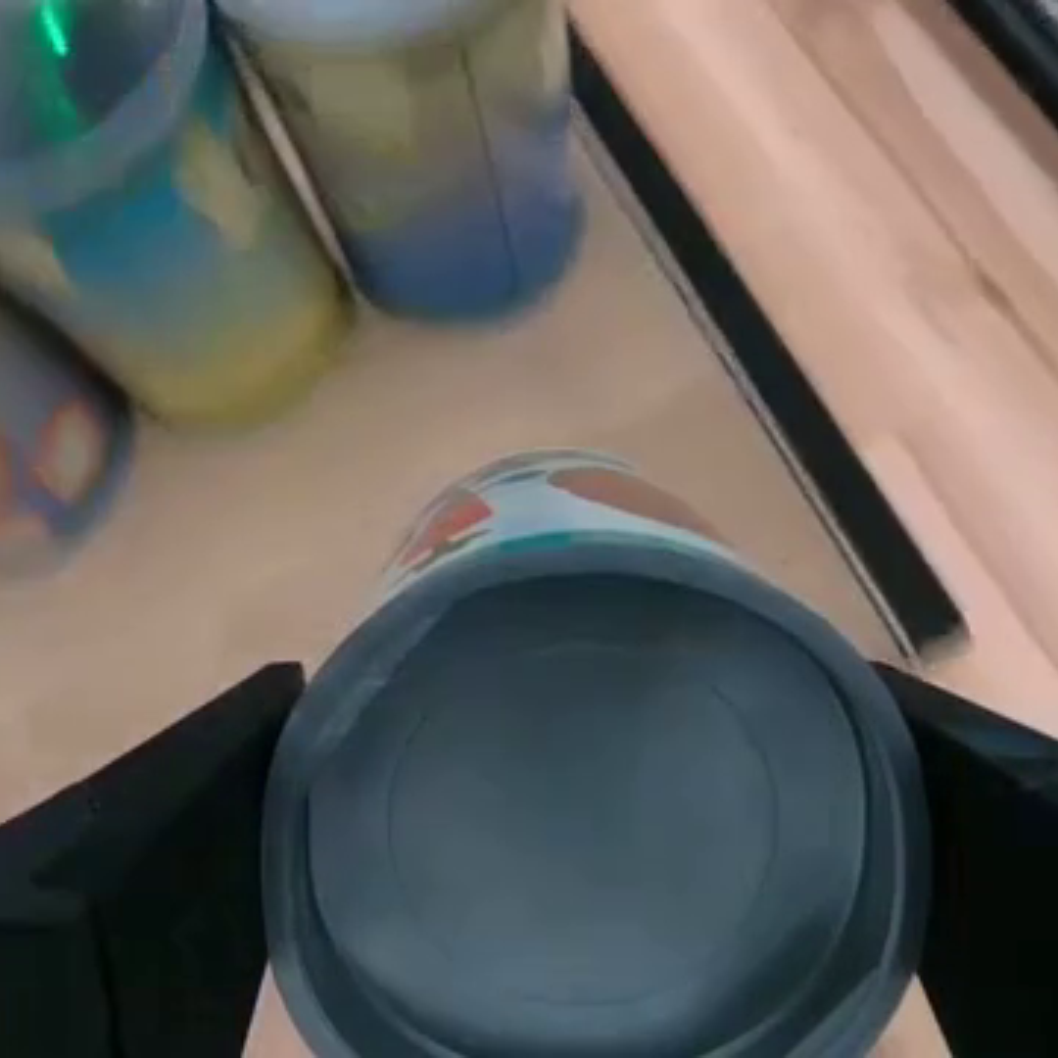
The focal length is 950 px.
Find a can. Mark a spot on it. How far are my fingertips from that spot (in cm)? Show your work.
Where the fingertips would meet: pixel (585, 699), depth ≈ 10.9 cm
Can: pixel (60, 113), depth ≈ 17.2 cm
Forward = object depth - fingertip depth = 17.2 - 10.9 = 6.3 cm
Right of the fingertips ≈ -8.9 cm
Down from the fingertips ≈ -9.6 cm
Straight-line distance = sqrt(forward^2 + right^2 + down^2) = sqrt(6.3^2 + (-8.9)^2 + (-9.6)^2) = 14.5 cm
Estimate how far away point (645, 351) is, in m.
0.244
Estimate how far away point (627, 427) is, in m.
0.238
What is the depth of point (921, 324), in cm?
39.3
